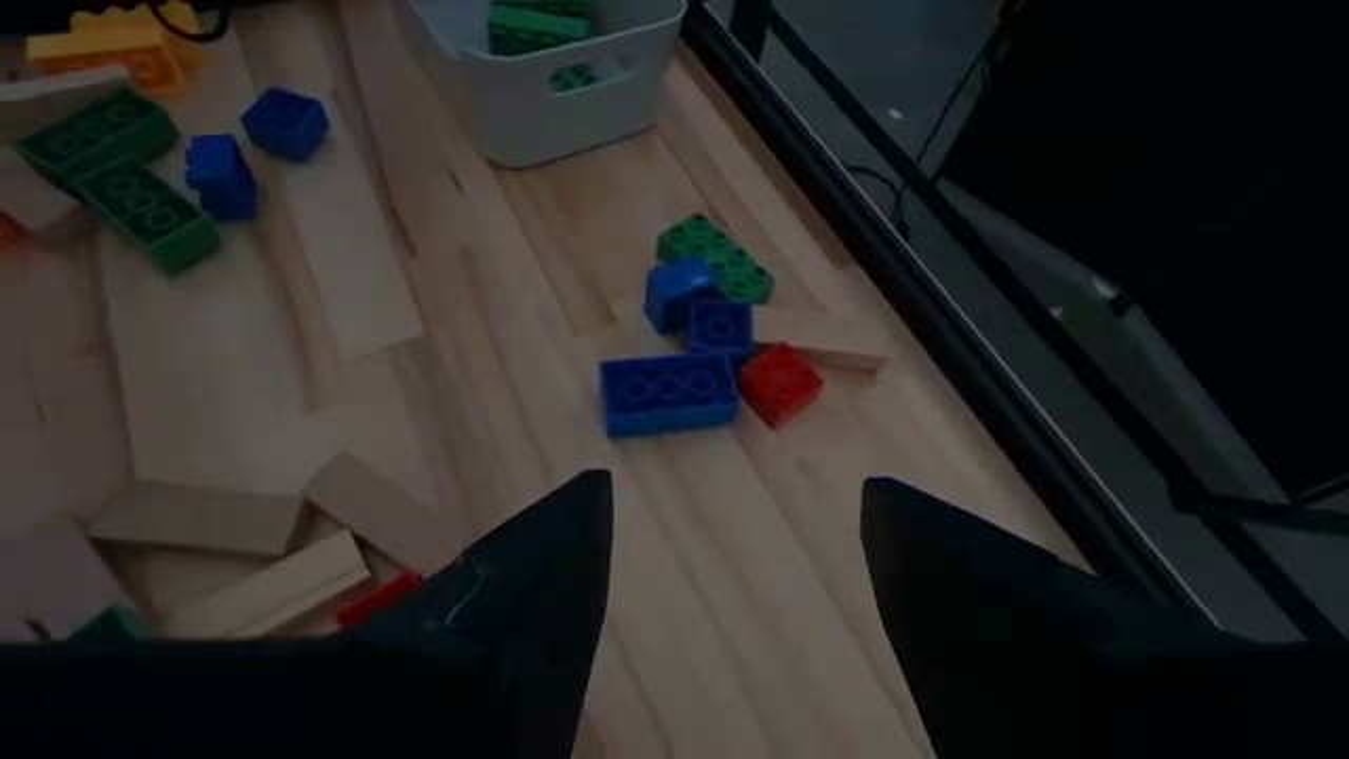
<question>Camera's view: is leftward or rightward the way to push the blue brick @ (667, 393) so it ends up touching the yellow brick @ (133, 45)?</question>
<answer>leftward</answer>
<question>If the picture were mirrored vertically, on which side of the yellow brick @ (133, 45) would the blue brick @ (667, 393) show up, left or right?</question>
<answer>right</answer>
